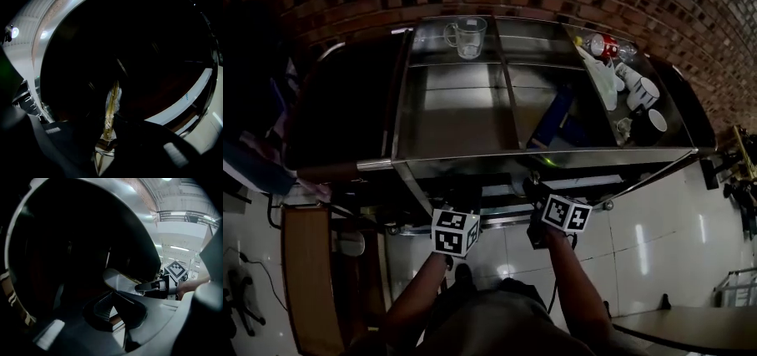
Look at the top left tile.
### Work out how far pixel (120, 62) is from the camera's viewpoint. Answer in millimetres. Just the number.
406

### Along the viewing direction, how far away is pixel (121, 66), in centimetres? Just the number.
41.6

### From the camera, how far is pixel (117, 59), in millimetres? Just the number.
399

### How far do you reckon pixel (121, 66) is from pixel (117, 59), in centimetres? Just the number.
6.4

